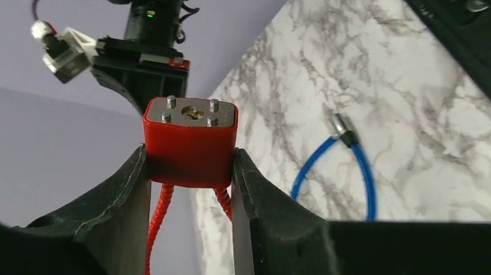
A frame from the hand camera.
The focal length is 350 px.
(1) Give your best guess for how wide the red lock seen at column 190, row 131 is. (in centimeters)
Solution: Around 3.2 cm.
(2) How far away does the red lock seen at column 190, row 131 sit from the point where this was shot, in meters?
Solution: Around 0.121 m.
